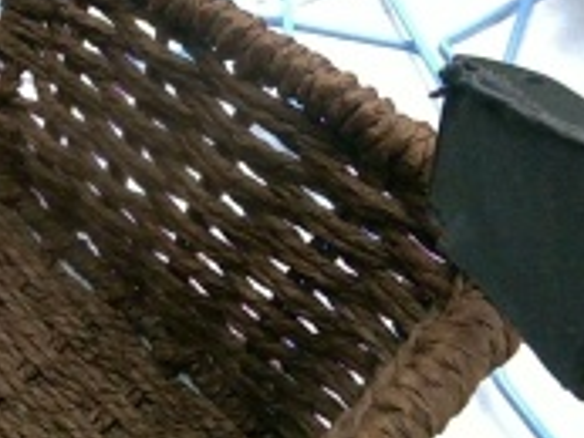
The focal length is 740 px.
pixel (342, 345)/pixel (217, 368) farther from lens: pixel (217, 368)
pixel (433, 227)/pixel (491, 160) farther from lens: pixel (433, 227)
pixel (292, 42)/pixel (545, 321) farther from lens: pixel (292, 42)
pixel (92, 217) camera range: 0.209 m
